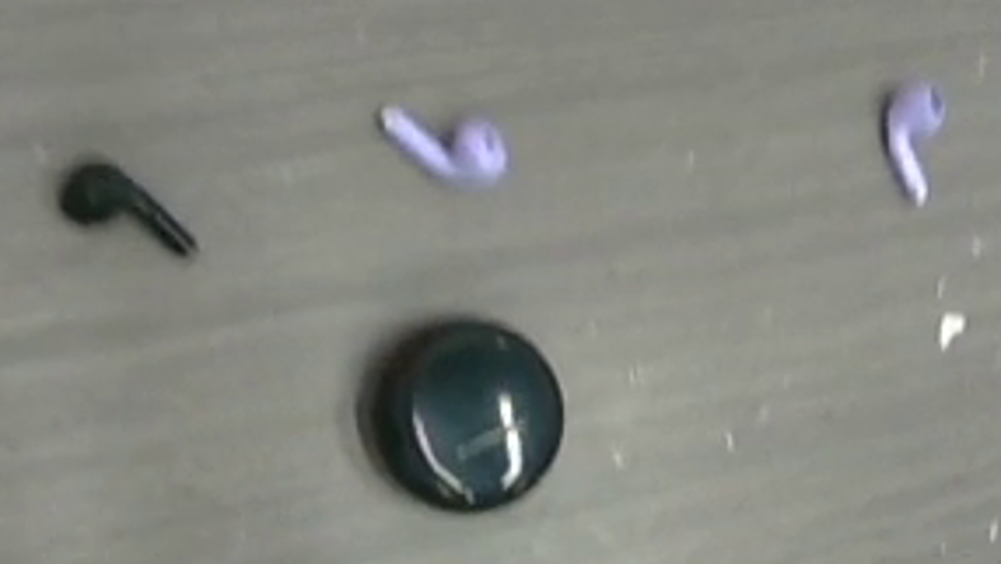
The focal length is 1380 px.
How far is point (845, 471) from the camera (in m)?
0.40
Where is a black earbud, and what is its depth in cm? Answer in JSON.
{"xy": [99, 190], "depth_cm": 31.3}
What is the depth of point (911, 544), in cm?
40.5
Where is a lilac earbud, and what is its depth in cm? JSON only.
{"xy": [915, 113], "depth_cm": 39.5}
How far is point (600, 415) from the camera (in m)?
0.37
